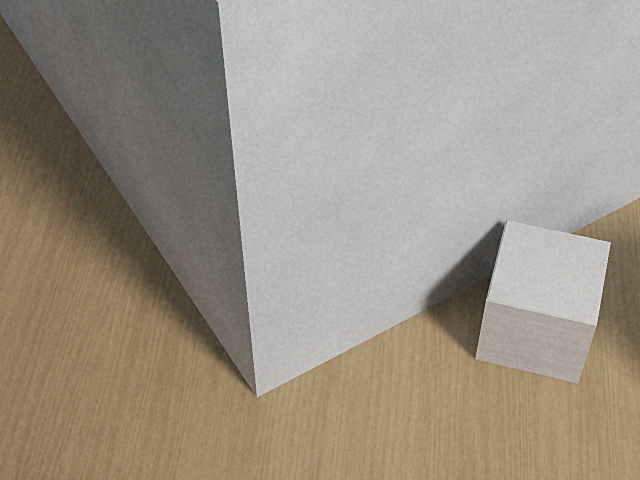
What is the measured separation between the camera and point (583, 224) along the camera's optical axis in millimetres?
555

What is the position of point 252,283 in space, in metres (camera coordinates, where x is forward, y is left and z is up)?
(0.433, 0.026, -0.017)

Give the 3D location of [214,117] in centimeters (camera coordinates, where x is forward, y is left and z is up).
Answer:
(37.6, 3.6, 4.1)

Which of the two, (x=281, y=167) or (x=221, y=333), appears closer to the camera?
(x=281, y=167)

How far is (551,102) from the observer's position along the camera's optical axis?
0.46m

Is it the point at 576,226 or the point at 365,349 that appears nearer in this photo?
the point at 365,349

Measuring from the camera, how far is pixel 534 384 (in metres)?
0.50

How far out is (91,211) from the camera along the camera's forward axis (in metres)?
0.57

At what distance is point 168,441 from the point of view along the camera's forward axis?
0.48 metres

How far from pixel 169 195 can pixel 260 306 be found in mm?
70

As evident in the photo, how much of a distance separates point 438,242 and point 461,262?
0.03 meters

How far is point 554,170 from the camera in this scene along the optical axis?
50.2 centimetres

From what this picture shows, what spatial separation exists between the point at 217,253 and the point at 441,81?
0.375 ft

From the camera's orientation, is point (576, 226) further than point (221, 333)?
Yes

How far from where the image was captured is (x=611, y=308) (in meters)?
0.53

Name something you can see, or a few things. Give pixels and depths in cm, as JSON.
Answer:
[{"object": "cube", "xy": [543, 301], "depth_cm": 47.0}]

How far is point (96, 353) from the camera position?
51.1 cm

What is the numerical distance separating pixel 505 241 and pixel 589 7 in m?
0.11
